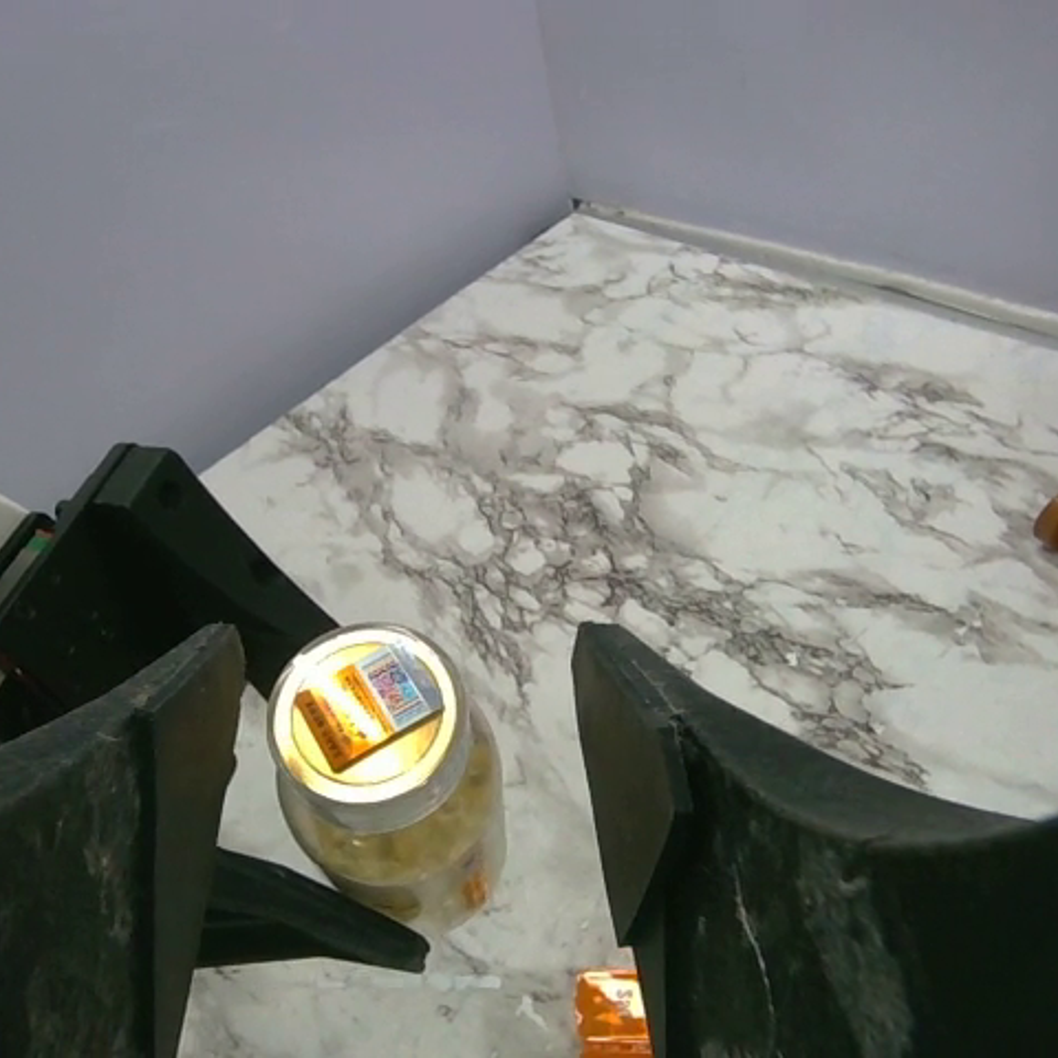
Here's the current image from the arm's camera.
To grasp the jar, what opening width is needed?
Somewhere near 4.9 cm.
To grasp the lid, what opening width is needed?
Somewhere near 3.9 cm.
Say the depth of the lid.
Approximately 16.5 cm.
